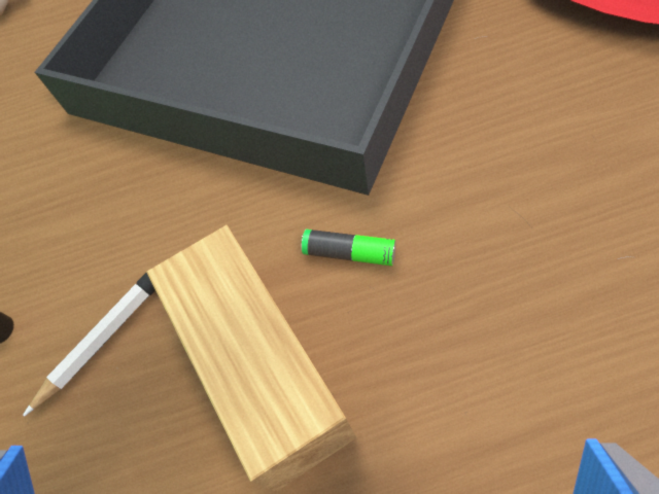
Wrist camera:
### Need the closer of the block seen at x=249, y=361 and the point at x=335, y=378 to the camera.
the block seen at x=249, y=361

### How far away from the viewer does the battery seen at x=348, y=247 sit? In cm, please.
29.9 cm

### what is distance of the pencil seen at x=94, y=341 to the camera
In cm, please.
29.8 cm

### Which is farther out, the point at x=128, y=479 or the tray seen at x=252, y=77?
the tray seen at x=252, y=77

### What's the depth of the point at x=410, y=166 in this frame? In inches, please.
13.2 in

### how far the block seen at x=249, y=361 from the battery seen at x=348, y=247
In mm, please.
88 mm

